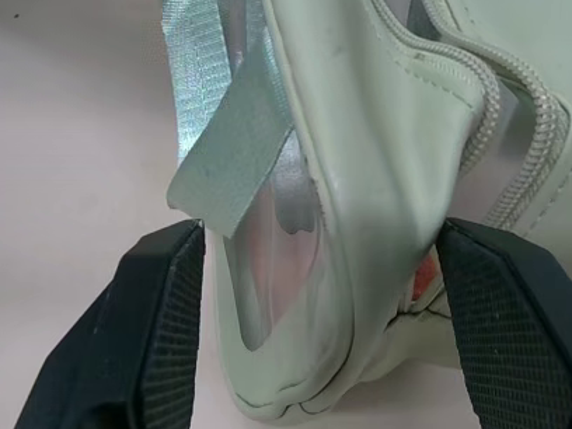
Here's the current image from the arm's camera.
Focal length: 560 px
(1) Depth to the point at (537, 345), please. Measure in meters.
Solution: 0.069
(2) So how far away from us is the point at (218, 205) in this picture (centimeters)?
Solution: 14.1
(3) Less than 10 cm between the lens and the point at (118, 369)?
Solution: Yes.
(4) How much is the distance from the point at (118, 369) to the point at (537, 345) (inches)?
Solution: 2.0
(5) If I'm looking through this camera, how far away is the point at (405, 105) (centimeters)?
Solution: 9.3
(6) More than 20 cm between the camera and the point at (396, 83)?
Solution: No.
